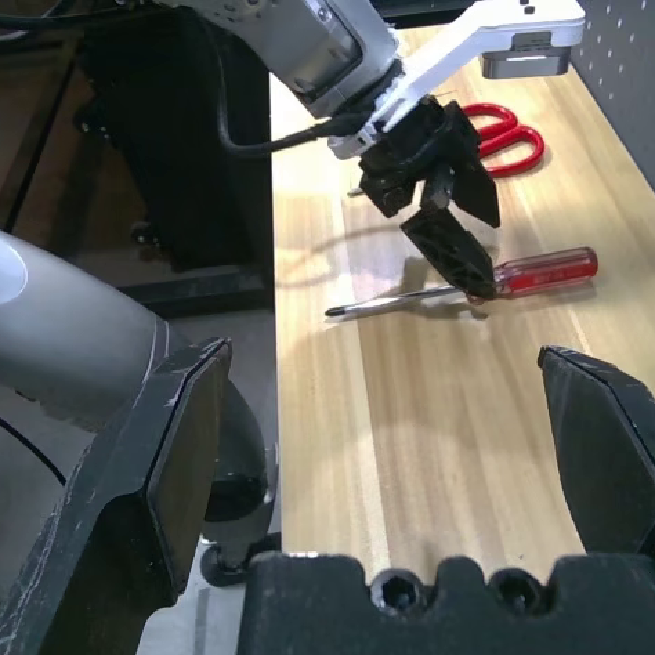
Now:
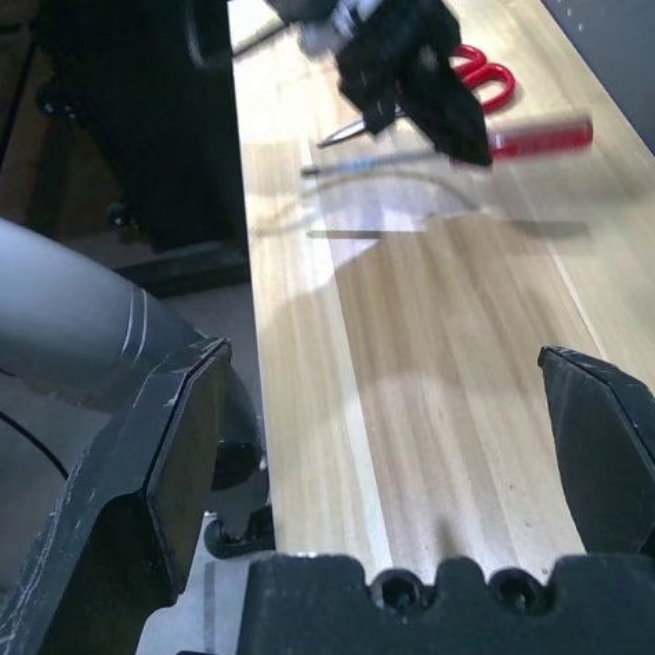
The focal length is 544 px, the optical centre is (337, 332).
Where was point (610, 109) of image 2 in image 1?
[636, 179]
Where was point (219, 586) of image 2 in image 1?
[211, 615]
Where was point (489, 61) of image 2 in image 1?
[520, 123]
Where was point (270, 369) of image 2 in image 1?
[289, 419]
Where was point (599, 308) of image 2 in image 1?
hidden
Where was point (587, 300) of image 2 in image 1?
hidden
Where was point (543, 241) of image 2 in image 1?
[565, 308]
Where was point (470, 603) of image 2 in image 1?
on the gripper
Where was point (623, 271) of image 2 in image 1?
[643, 344]
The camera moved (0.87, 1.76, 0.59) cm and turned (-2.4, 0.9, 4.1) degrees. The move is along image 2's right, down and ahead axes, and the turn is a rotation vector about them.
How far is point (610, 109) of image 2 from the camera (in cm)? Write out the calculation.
In image 1: (636, 179)
Lens distortion: small
With the camera's turn undone = (636, 179) rotated by (2.4, -0.9, -4.1) degrees = (616, 135)
Disparity in y = 135 - 109 = 26 px
Pixels from centre = 135 - 332 = -197 px
Depth = (focal length * move down - pixels from centre * move ahead) / disparity = (544 * 1.76 - (-197) * 0.59) / 26 = (957.44 - (-116.23)) / 26 = 1073.67 / 26 = 41.3 cm
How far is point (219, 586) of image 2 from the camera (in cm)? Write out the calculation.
In image 1: (211, 615)
Lens distortion: small
With the camera's turn undone = (211, 615) rotated by (2.4, -0.9, -4.1) degrees = (224, 596)
Disparity in y = 596 - 586 = 10 px
Pixels from centre = 596 - 332 = 264 px
Depth = (focal length * move down - pixels from centre * move ahead) / disparity = (544 * 1.76 - 264 * 0.59) / 10 = (957.44 - 155.76) / 10 = 801.68 / 10 = 80.2 cm
